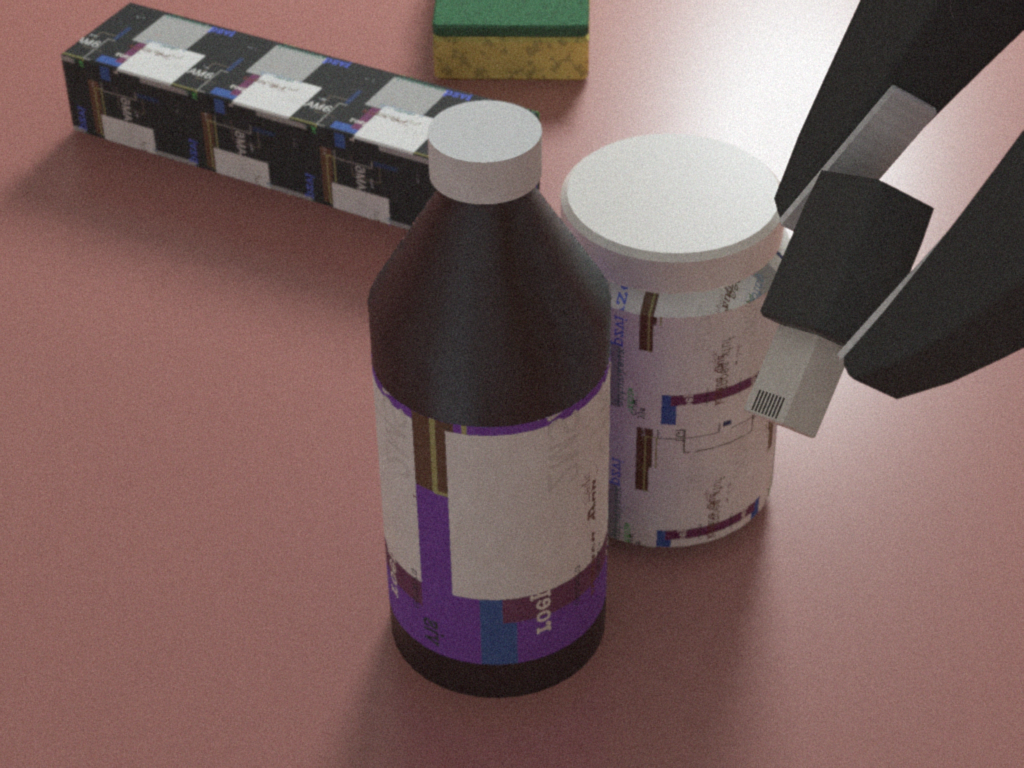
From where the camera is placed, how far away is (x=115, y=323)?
793 mm

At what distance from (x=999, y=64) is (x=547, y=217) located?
0.42 m

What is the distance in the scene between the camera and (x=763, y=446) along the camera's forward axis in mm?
680

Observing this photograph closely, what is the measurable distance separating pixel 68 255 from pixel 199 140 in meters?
0.08

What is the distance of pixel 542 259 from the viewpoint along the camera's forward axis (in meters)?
0.56

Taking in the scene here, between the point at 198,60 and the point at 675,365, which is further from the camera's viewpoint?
the point at 198,60

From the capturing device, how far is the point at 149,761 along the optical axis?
627 mm

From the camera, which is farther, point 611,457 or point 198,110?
point 198,110

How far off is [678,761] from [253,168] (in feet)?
1.12

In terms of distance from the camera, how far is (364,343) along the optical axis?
2.563 ft

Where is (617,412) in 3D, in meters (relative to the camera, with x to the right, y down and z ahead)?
(0.033, 0.009, 0.656)

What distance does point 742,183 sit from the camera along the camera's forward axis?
0.65 meters

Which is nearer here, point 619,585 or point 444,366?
point 444,366

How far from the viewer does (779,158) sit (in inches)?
34.34

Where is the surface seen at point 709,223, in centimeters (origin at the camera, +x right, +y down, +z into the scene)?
(5.9, -4.8, 62.9)

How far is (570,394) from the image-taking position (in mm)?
579

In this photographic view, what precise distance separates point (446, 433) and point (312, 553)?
5.17 inches
